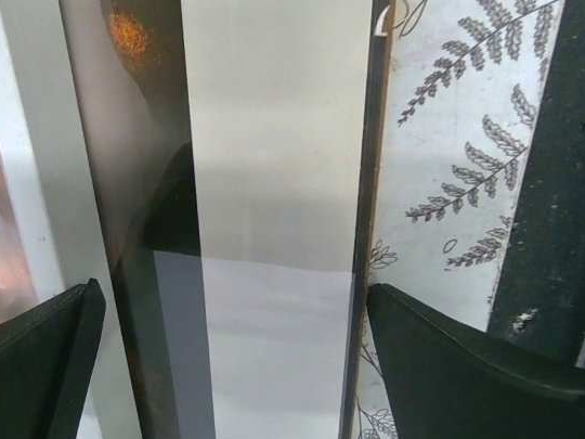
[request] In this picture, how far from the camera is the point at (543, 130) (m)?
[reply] Around 0.138 m
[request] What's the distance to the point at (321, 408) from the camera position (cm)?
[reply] Around 17.2 cm
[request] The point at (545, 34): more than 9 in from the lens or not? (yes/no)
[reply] No
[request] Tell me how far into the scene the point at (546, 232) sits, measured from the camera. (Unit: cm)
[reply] Around 15.0 cm
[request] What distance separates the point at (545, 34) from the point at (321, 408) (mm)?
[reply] Around 135 mm
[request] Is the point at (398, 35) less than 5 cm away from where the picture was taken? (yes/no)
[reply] No
